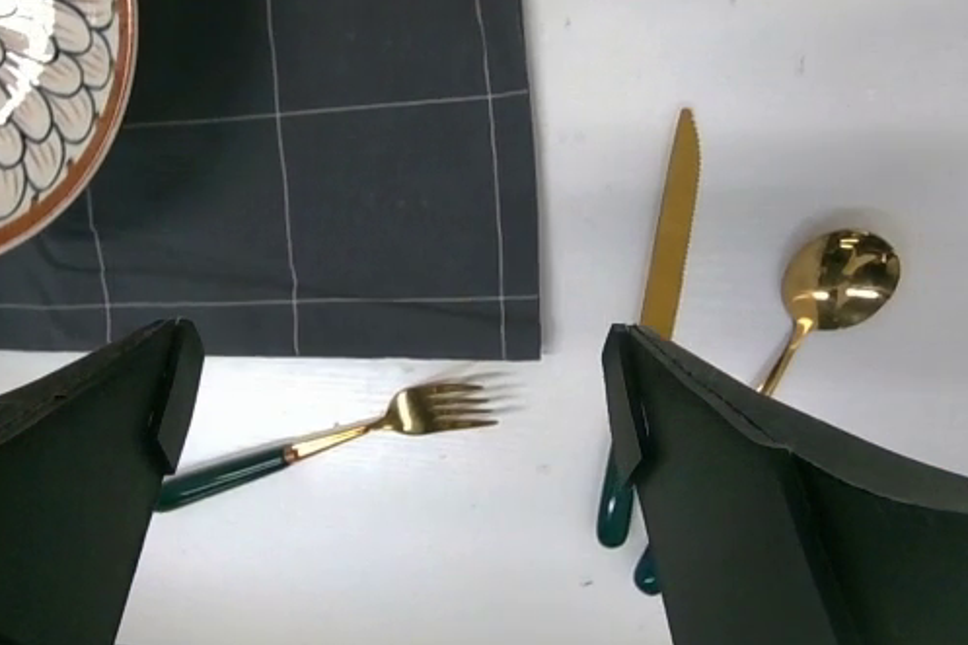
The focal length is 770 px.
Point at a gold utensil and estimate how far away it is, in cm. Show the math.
Position in the image: (842, 277)
Opposite edges: (787, 268), (834, 330)
Span in pixels = √((834 - 787)² + (330 - 268)²) = 78 px
Real span ≈ 3.1 cm
Distance = focal length × real span / span in pixels = 770 × 3.1 / 78 = 30.6 cm
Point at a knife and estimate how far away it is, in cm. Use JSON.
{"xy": [672, 236], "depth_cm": 32.0}
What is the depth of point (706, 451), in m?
0.102
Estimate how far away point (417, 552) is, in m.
0.372
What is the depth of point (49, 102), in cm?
29.0
